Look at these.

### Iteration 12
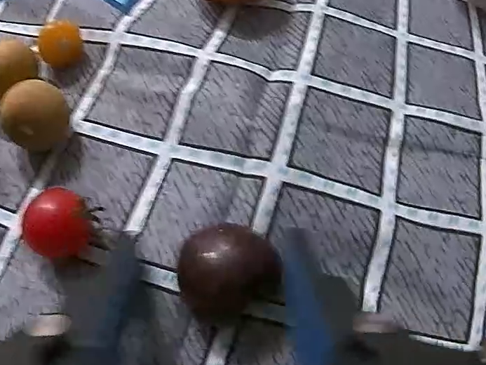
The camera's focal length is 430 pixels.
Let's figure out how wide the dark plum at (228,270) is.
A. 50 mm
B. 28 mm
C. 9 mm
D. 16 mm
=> B

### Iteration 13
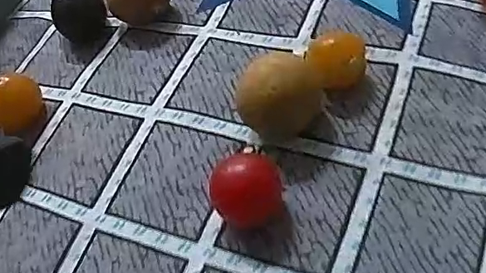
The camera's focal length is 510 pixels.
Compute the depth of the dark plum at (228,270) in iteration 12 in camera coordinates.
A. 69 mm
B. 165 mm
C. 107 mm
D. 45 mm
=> C
